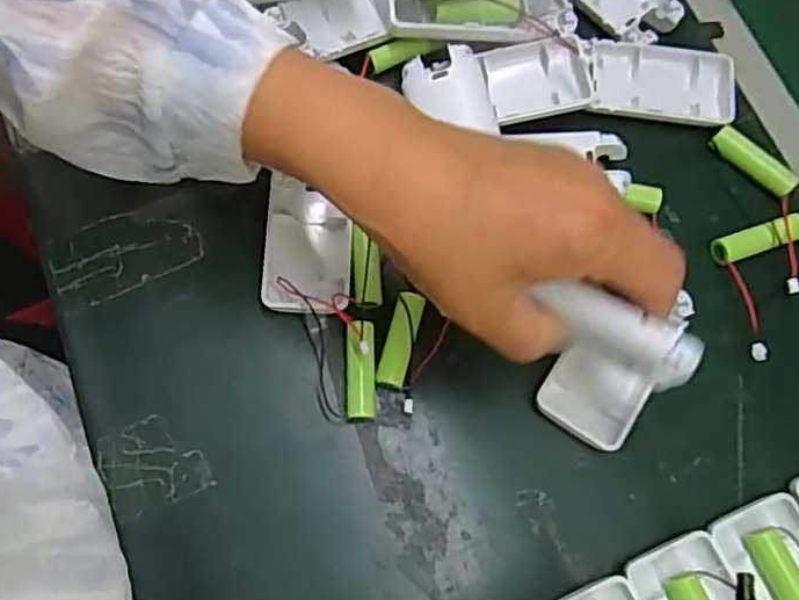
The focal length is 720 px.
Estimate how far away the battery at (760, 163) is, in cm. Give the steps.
Edges: (714, 134), (795, 194)
True size ≈ 5.7 cm
Size in pixels = sqrt((795 - 714)^2 + (194 - 134)^2) = 101 px
Depth = focal length * true size / size in pixels = 720 * 5.7 / 101 = 40.6 cm
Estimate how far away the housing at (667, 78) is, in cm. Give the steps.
Edges: (585, 72), (736, 89)
True size ≈ 8.9 cm
Size in pixels = sqrt((736 - 585)^2 + (89 - 72)^2) = 152 px
Depth = focal length * true size / size in pixels = 720 * 8.9 / 152 = 42.2 cm
